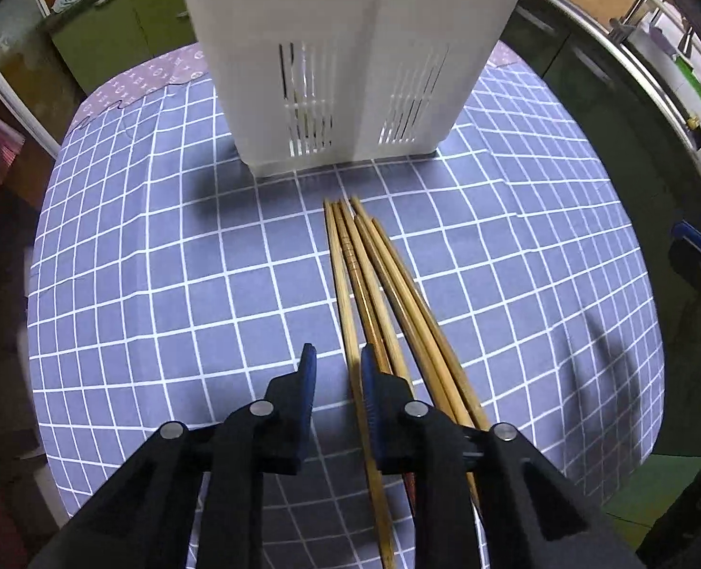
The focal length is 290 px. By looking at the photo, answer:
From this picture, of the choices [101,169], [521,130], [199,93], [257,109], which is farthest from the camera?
[521,130]

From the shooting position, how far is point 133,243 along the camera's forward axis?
154 millimetres

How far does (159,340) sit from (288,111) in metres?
0.143

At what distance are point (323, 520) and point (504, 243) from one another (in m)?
0.205

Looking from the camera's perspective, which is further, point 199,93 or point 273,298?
point 199,93

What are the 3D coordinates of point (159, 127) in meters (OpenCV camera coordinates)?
(-0.158, -0.132, 0.180)

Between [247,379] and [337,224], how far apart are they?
100mm

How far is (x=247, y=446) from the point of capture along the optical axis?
62mm

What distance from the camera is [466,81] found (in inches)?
4.68

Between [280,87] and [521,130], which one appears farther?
[521,130]

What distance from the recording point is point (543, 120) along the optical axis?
22.5 centimetres

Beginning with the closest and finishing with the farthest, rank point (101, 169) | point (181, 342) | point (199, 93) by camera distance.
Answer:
point (181, 342) → point (101, 169) → point (199, 93)

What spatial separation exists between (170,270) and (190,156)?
0.087 m

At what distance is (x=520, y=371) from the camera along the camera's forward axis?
156 millimetres

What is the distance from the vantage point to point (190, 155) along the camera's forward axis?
0.174 m

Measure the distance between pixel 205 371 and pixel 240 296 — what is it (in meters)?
0.047

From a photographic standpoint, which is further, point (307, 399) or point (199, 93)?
point (199, 93)

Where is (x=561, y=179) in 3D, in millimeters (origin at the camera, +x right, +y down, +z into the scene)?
(194, -94, 203)

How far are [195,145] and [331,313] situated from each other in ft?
0.523

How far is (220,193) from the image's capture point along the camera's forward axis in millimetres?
168

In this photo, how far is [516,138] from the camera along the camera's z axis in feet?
0.685

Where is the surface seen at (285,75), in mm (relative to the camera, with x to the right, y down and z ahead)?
(-27, -89, 99)

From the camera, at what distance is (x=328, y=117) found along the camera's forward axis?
0.133m
